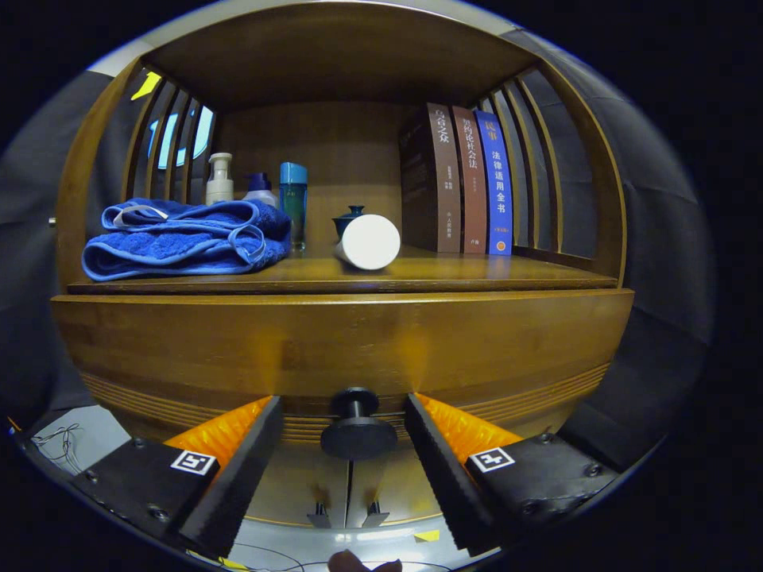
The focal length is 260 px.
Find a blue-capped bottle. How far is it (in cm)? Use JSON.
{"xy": [259, 189], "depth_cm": 37.8}
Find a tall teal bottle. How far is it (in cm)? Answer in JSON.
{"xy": [293, 202], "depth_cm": 35.6}
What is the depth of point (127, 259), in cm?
16.1
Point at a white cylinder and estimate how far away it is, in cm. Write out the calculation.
Pixel: (369, 242)
Edges: (345, 229), (397, 255)
Apparent size = sqrt((397 - 345)^2 + (255 - 229)^2) = 58 px
Real size ≈ 4.1 cm
Depth = focal length * real size / apparent size = 260 * 4.1 / 58 = 18.4 cm
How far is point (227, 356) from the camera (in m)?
0.139
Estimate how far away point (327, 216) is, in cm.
50.2
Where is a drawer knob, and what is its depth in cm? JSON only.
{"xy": [354, 427], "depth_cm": 11.4}
